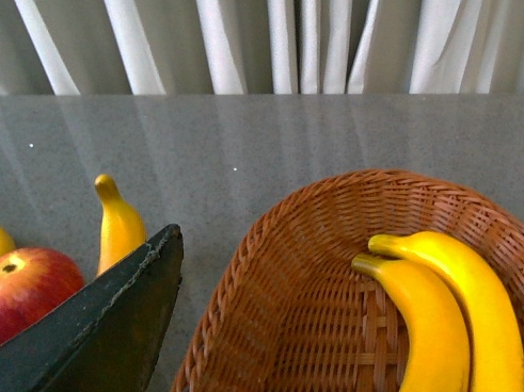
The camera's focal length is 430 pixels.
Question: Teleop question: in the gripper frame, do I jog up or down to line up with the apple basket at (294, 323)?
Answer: down

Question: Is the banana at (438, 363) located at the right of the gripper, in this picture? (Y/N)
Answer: Y

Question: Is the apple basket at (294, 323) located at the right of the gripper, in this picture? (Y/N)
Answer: N

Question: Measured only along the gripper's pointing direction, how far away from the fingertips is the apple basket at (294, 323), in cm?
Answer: 14.0 cm

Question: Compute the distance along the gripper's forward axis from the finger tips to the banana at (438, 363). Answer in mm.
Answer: 80 mm

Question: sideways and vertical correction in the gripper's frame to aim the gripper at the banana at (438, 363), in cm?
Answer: right by 6.2 cm, down by 17.4 cm

